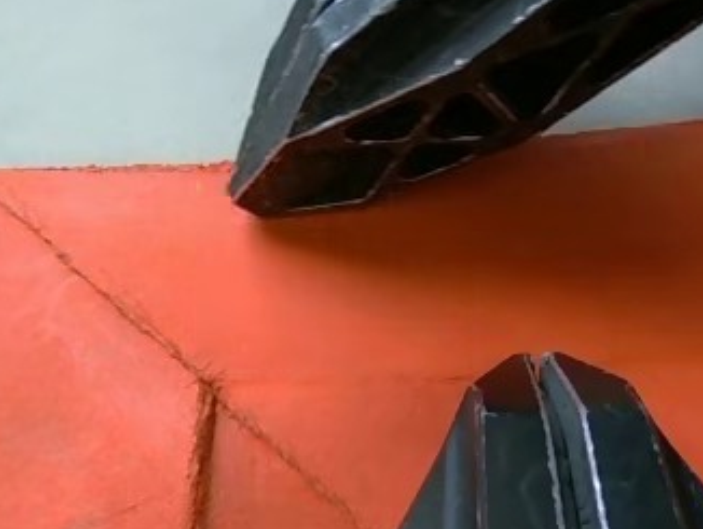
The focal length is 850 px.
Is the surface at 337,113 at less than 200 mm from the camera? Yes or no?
Yes
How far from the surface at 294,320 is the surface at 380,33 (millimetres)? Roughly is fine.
Approx. 36 mm
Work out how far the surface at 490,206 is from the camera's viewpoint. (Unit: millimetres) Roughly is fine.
Approx. 113 mm
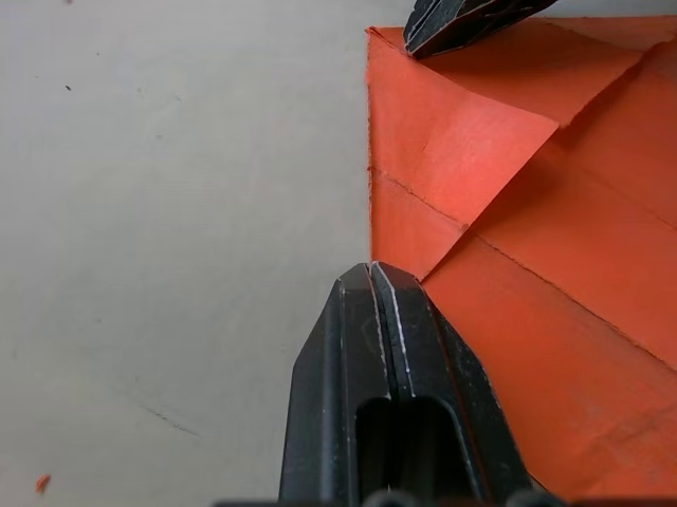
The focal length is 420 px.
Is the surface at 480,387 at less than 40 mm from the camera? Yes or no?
No
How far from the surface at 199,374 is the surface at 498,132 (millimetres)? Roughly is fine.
Approx. 96 mm
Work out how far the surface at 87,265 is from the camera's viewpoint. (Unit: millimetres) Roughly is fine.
Approx. 104 mm
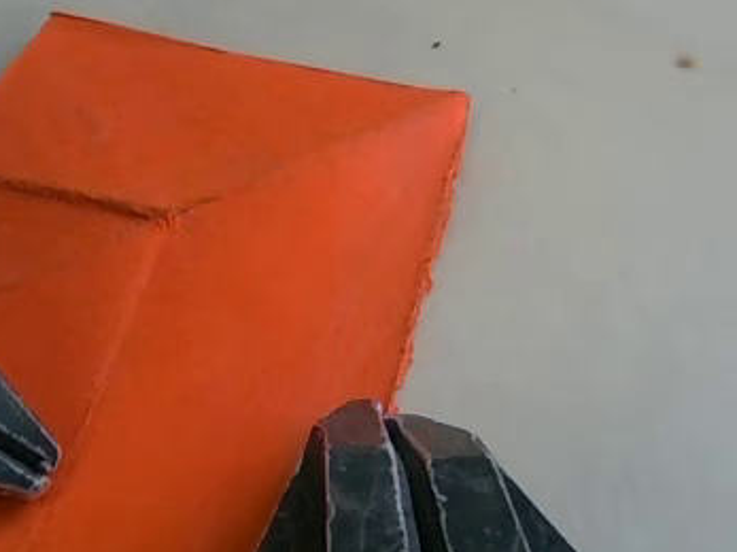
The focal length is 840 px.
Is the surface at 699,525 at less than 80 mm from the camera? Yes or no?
No
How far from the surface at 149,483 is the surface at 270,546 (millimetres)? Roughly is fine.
Approx. 32 mm
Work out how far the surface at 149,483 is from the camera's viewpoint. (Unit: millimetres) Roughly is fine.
Approx. 98 mm
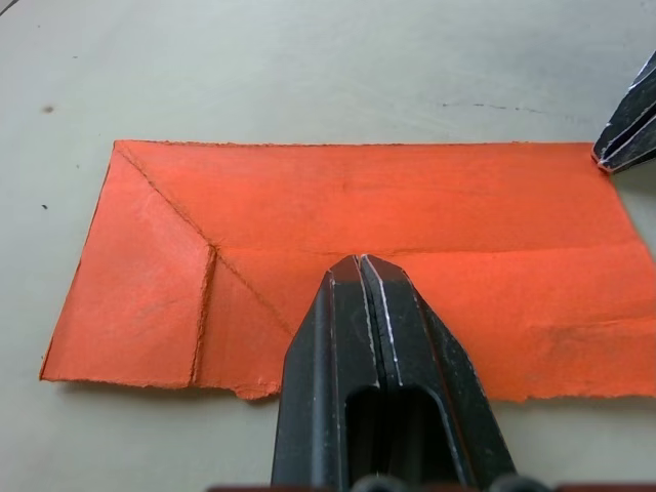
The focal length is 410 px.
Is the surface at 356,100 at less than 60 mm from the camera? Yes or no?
No
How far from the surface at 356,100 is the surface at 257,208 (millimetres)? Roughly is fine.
Approx. 59 mm
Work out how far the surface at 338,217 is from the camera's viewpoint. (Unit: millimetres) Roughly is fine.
Approx. 110 mm
